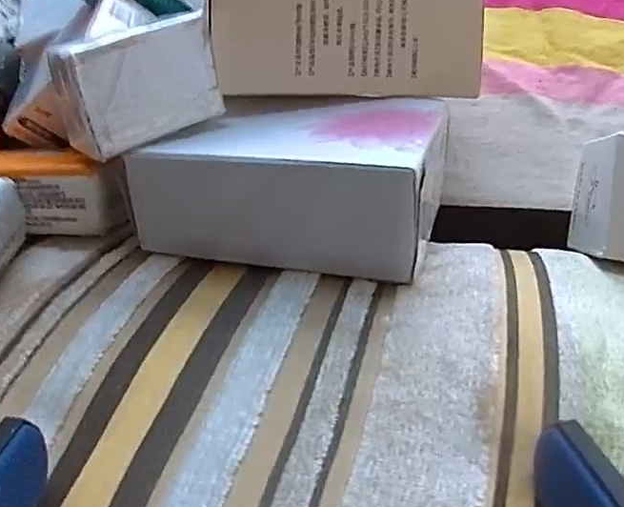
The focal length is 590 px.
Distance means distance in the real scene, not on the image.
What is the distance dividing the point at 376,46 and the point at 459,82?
33mm

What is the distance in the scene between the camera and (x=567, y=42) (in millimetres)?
254

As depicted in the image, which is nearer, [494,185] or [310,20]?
[310,20]

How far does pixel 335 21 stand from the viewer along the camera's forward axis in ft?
0.595

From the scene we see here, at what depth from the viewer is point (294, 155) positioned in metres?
0.153

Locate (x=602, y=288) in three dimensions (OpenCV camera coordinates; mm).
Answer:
(84, 10, 155)

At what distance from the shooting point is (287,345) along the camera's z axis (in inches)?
5.36

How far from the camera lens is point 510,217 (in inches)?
8.27

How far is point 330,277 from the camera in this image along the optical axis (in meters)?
0.161

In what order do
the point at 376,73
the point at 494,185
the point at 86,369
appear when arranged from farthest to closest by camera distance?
the point at 494,185, the point at 376,73, the point at 86,369

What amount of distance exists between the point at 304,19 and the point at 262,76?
0.023 meters

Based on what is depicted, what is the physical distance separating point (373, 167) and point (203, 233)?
0.181ft

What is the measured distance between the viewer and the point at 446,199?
0.215m

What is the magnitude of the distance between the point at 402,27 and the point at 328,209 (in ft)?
0.251

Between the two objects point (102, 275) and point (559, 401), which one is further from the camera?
point (102, 275)

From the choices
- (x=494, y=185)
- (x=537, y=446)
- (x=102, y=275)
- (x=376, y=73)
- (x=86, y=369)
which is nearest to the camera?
(x=537, y=446)

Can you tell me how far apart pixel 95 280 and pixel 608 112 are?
8.53 inches

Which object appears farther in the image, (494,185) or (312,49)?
(494,185)

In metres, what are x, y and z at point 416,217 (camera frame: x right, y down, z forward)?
(0.027, -0.009, 0.151)

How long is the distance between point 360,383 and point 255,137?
0.080 m

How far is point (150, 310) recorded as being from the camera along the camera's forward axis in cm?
15.1

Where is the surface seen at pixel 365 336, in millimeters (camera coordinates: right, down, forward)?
(13, 20, 137)

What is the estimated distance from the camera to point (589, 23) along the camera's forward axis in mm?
262
